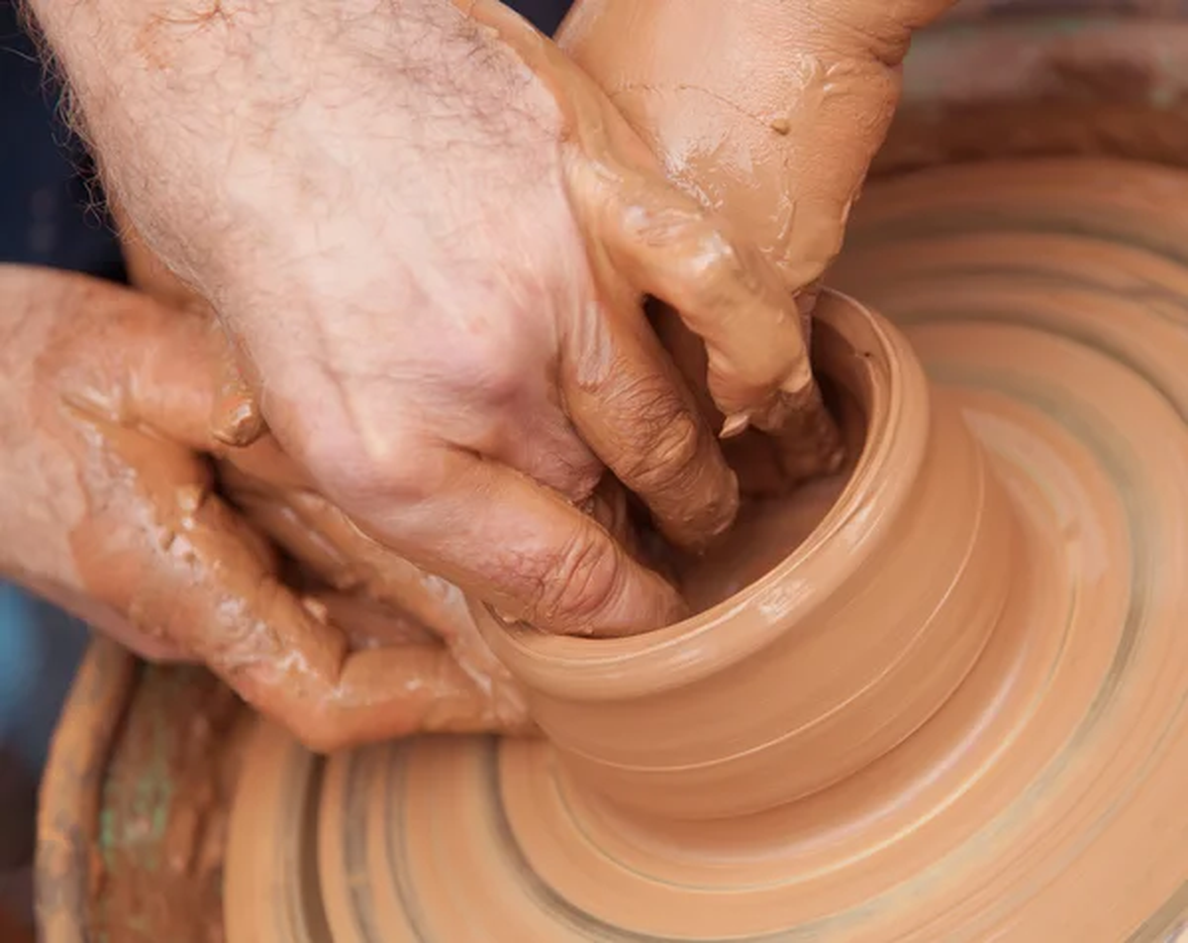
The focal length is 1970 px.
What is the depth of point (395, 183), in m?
0.42
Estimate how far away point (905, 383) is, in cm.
45.2
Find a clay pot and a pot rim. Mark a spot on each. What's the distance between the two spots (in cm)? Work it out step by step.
Clay pot: pixel (798, 621), depth ~ 42.5 cm
Pot rim: pixel (789, 575), depth ~ 42.6 cm
Gap across the image ~ 1.0 cm
Depth gap = 42.6 - 42.5 = 0.1 cm
Distance = sqrt(gap across the image**2 + depth gap**2) = sqrt(1.0**2 + 0.1**2) = 1.0 cm
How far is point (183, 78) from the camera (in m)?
0.43
